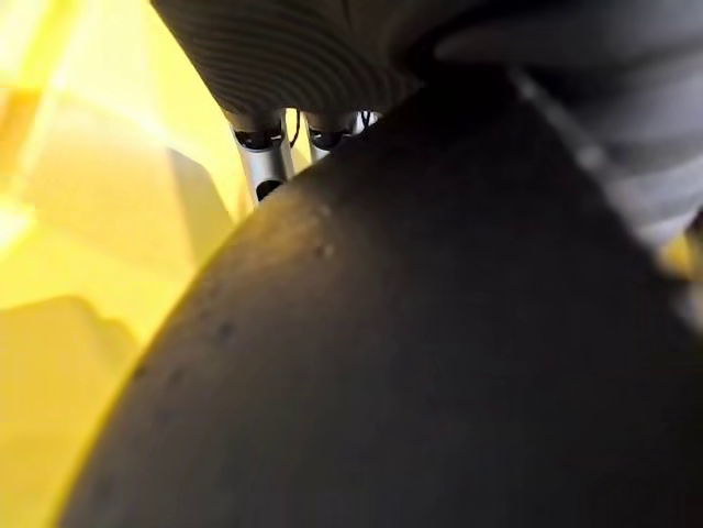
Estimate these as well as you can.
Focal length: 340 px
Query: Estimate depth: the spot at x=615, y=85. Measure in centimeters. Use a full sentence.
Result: The camera is separated from the spot at x=615, y=85 by 5 centimeters.
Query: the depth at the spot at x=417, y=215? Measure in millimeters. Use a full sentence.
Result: The spot at x=417, y=215 has a depth from the camera of 50 millimeters.
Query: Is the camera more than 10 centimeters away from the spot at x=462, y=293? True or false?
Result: false
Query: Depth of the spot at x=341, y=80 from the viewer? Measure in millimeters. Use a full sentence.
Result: Seen from the camera, the spot at x=341, y=80 lies at a depth of 71 millimeters.
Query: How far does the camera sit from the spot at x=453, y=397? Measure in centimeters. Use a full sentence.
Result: The distance from the camera to the spot at x=453, y=397 is 4 centimeters.
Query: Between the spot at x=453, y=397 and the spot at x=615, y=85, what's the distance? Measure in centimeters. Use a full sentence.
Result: A straight line from the spot at x=453, y=397 to the spot at x=615, y=85 would be 5 centimeters long.
